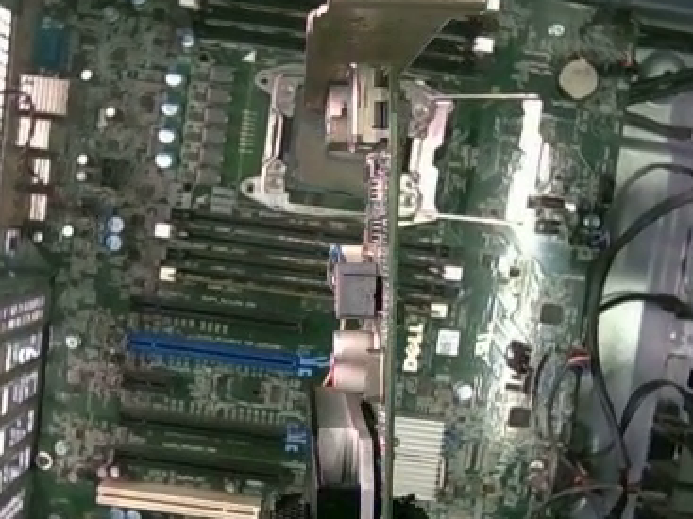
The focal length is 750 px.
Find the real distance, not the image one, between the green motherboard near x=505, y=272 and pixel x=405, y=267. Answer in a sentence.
The 3D distance between the green motherboard near x=505, y=272 and pixel x=405, y=267 comes to 5.4 centimeters.
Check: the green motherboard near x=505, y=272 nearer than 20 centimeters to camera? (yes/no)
no
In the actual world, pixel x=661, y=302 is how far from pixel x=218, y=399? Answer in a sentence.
Between pixel x=661, y=302 and pixel x=218, y=399, the distance is 24.9 centimeters.
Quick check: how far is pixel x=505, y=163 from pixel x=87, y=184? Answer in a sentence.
The distance of pixel x=505, y=163 from pixel x=87, y=184 is about 21.7 centimeters.
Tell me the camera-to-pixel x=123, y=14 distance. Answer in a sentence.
In camera coordinates, pixel x=123, y=14 has a depth of 38.0 centimeters.
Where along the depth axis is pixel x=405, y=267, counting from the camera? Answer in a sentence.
Relative to the camera, pixel x=405, y=267 sits at a depth of 39.4 centimeters.
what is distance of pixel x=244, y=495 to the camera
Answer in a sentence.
Pixel x=244, y=495 sits 39.3 centimeters from the camera.
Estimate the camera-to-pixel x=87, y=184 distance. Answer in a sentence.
The camera is separated from pixel x=87, y=184 by 38.0 centimeters.
